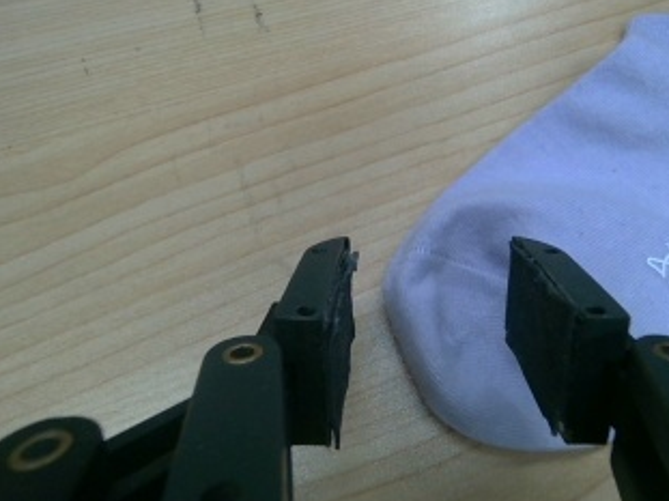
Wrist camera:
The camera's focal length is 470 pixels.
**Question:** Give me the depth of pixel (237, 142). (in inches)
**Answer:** about 6.0in

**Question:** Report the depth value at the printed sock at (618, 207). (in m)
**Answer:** about 0.123m

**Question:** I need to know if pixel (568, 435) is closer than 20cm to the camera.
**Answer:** yep

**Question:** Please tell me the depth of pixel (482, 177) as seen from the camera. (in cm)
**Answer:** about 13.6cm

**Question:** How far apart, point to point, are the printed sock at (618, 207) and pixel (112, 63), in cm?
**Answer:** about 17.4cm

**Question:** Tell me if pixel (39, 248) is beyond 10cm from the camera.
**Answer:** yep

